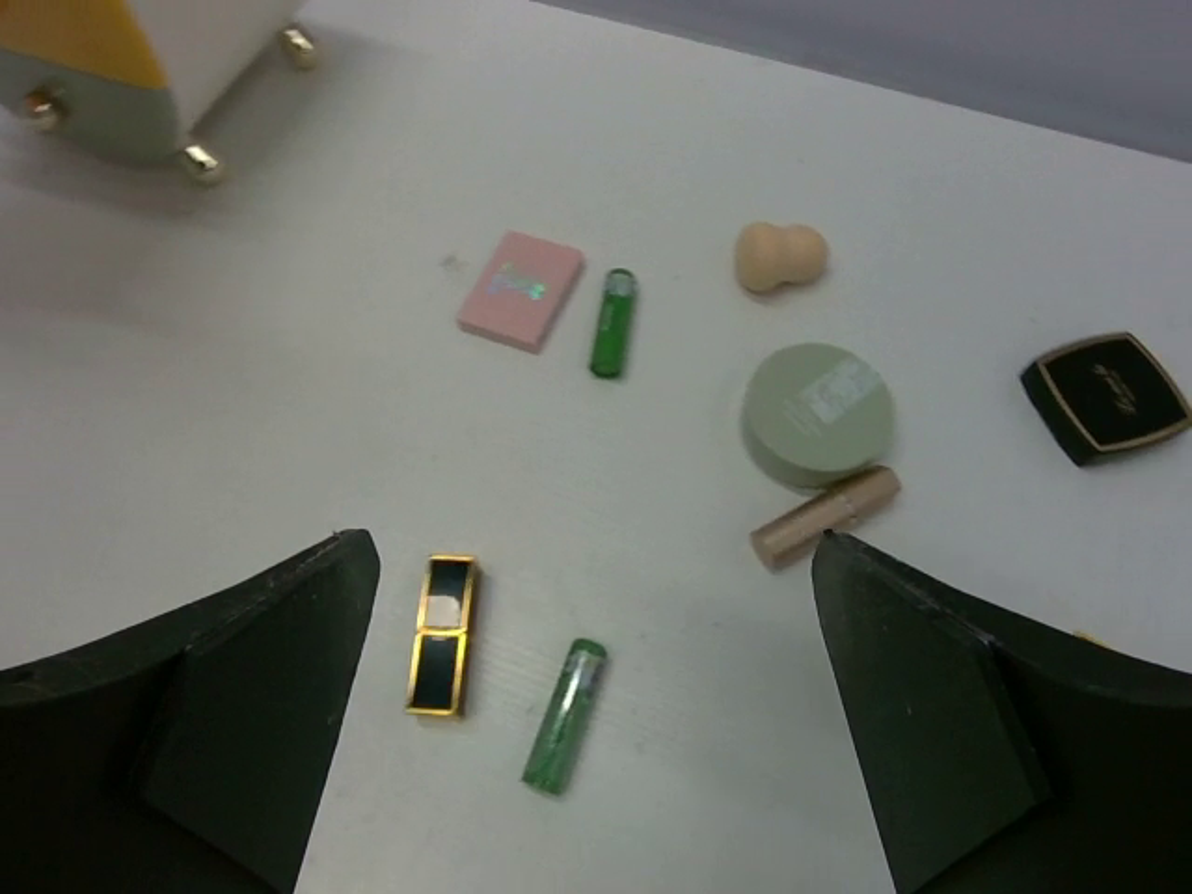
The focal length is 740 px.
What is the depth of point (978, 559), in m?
0.366
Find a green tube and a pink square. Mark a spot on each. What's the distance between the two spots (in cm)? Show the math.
Green tube: pixel (561, 734), depth ≈ 32.3 cm
Pink square: pixel (511, 308), depth ≈ 43.3 cm
Difference across the image ≈ 21.1 cm
Depth difference = 43.3 - 32.3 = 11.0 cm
Straight-line distance = sqrt(difference across the image^2 + depth difference^2) = sqrt(21.1^2 + 11.0^2) = 23.8 cm
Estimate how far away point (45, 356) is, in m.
0.442
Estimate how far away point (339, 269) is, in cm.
46.3
